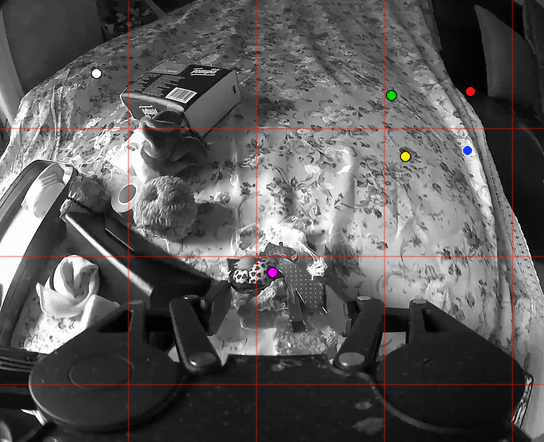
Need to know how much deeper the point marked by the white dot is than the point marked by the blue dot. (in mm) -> ~52 mm
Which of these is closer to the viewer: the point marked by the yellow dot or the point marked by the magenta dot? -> the point marked by the magenta dot
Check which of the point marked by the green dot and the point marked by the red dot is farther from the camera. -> the point marked by the red dot
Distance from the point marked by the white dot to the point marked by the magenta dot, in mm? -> ~538 mm
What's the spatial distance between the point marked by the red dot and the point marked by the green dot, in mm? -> ~397 mm
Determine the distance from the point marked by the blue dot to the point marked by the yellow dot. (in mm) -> ~146 mm
